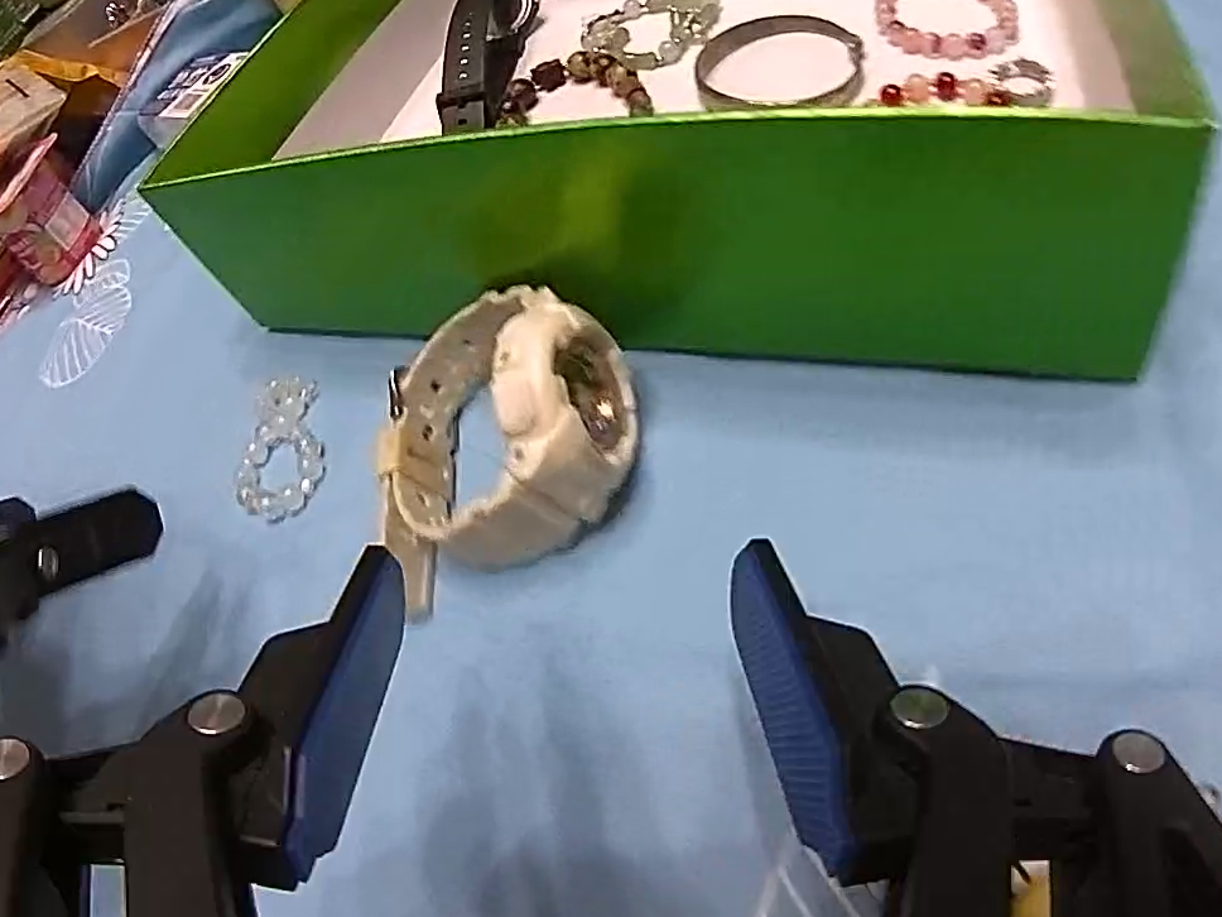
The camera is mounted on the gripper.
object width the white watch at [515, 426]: 66 mm
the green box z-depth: 153 mm
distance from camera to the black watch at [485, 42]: 286 mm
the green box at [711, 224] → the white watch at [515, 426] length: 57 mm
